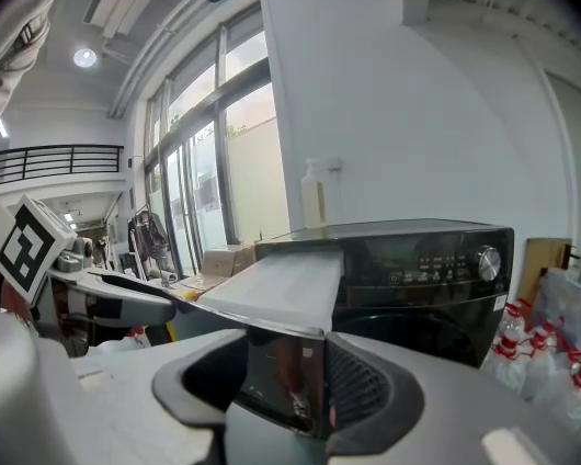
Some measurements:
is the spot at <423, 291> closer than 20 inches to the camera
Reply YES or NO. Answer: YES.
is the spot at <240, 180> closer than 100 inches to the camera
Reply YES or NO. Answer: YES.
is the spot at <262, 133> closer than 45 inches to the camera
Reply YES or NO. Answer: NO.
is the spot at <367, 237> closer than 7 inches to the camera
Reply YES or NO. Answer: NO.
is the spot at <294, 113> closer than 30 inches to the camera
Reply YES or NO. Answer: NO.
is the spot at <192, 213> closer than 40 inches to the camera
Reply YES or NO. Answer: NO.
